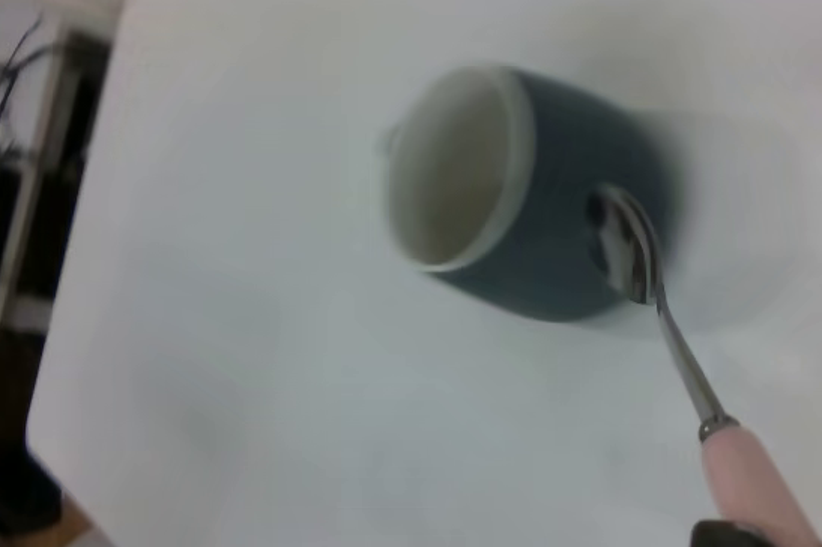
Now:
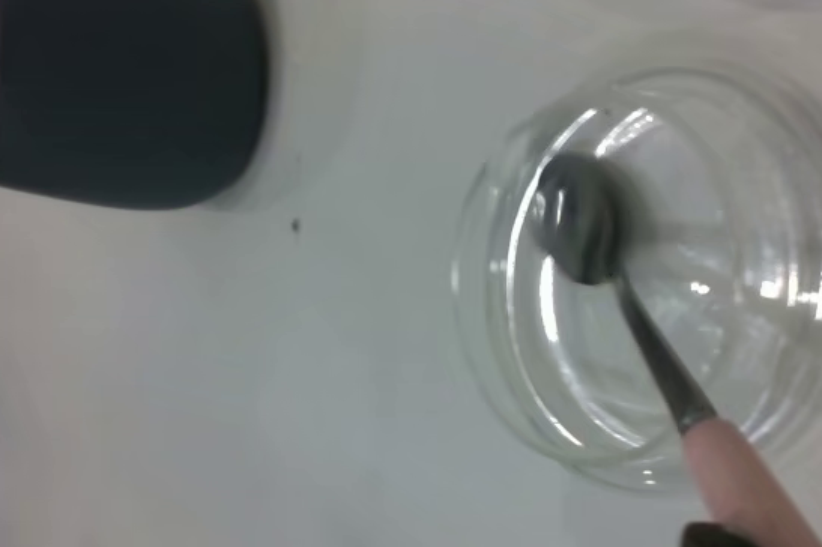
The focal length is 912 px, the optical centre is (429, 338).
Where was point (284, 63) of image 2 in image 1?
[686, 217]
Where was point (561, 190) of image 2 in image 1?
out of view
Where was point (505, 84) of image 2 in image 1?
out of view
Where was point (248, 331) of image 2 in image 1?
[584, 434]
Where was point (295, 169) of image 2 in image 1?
[681, 309]
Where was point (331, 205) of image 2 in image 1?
[724, 351]
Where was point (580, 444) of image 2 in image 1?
out of view
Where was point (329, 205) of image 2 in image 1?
[722, 351]
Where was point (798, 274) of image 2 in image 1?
out of view
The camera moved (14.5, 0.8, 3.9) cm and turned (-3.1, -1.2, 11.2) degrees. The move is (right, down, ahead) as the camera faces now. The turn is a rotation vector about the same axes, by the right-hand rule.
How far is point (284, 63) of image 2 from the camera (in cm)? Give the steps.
Same point in image 1: (686, 217)
Lens distortion: small
Corrected for the turn = (686, 217) rotated by (3.1, 1.2, -11.2) degrees = (676, 115)
Disparity in x = 676 - 284 = 392 px
Pixels from centre = 676 - 429 = 247 px
Depth = (focal length * move right - pixels from centre * move ahead) / disparity = (912 * 14.5 - 247 * 3.9) / 392 = (13224 - 963.3) / 392 = 12260.7 / 392 = 31.3 cm
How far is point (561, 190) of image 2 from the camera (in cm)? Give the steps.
Same point in image 1: out of view, so can't triangulate
Depth by eye: about 21.4 cm
